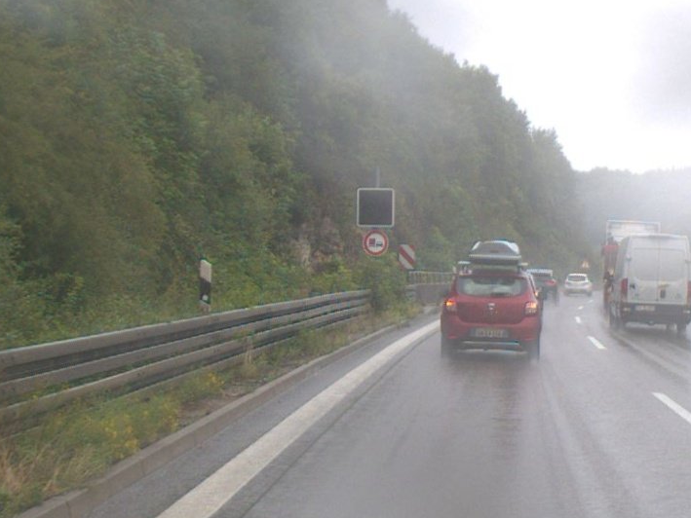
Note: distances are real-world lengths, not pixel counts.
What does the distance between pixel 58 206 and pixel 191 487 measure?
10.5 metres

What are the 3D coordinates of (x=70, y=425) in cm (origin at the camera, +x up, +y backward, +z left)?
(-106, -1082, 182)

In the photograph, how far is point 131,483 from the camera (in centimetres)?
1106

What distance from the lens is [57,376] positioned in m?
11.6

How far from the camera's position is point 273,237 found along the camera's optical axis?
3870 centimetres

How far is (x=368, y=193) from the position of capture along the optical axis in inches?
1844

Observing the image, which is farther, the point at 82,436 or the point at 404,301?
the point at 404,301

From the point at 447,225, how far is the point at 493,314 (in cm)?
2125

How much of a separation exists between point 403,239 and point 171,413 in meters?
33.2

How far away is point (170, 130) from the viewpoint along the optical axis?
32818 mm

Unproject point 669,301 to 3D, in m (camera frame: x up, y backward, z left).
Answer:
(-1.08, -40.90, -8.51)

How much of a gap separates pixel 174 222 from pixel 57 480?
22395mm

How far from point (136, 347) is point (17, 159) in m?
4.17

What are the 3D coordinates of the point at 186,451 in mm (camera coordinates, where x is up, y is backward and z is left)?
(-1456, -12742, 1246)

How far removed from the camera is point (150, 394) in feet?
45.6

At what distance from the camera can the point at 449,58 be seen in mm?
46488

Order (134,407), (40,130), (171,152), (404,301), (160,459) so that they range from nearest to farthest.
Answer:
(160,459) < (134,407) < (40,130) < (171,152) < (404,301)

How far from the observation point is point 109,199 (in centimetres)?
2161

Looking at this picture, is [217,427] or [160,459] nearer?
[160,459]

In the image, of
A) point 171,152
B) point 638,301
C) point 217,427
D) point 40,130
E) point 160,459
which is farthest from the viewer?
point 638,301

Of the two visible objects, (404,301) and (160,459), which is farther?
(404,301)

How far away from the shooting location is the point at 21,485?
31.8 feet

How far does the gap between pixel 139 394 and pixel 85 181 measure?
8645 millimetres
